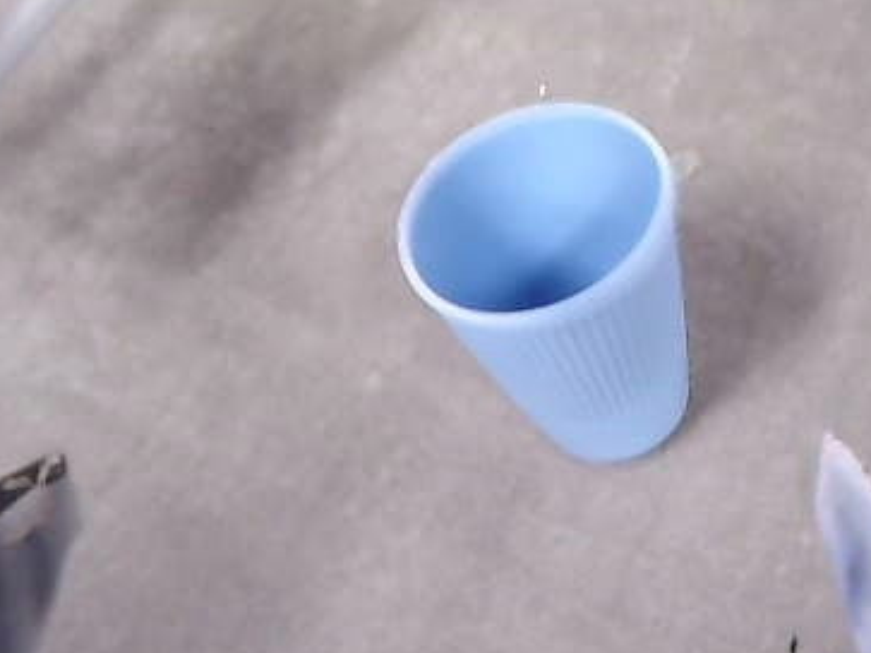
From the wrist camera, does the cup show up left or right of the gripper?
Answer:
right
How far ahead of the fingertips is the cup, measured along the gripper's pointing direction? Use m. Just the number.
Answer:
0.214
